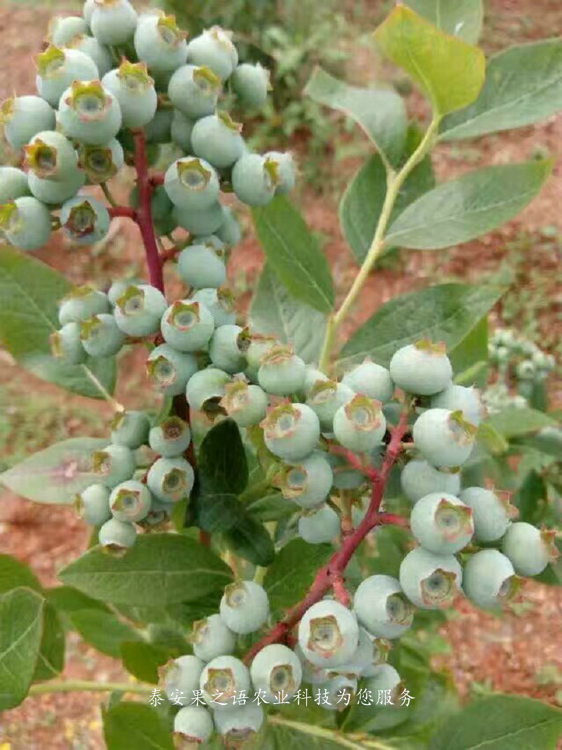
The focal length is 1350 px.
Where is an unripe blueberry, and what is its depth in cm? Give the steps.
Pixel: (328, 633)
Edges: (327, 599), (329, 666)
Size in the image = sqrt((329 - 327)^2 + (666 - 599)^2) = 67 px
Actual size ≈ 1.2 cm
Depth = focal length * actual size / size in the image = 1350 * 1.2 / 67 = 24.2 cm
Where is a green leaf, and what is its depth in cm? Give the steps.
Pixel: (149, 571)
Edges: (59, 576), (229, 569)
Size in the image = sqrt((229 - 59)^2 + (576 - 569)^2) = 170 px
Actual size ≈ 3.7 cm
Depth = focal length * actual size / size in the image = 1350 * 3.7 / 170 = 29.4 cm
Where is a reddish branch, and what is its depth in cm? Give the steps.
Pixel: (343, 553)
Edges: (251, 661), (406, 411)
Size in the image = sqrt((406 - 251)^2 + (661 - 411)^2) = 294 px
Actual size ≈ 5.4 cm
Depth = focal length * actual size / size in the image = 1350 * 5.4 / 294 = 24.8 cm
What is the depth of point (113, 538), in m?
0.271
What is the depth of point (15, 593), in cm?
31.4
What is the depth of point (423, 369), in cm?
23.9
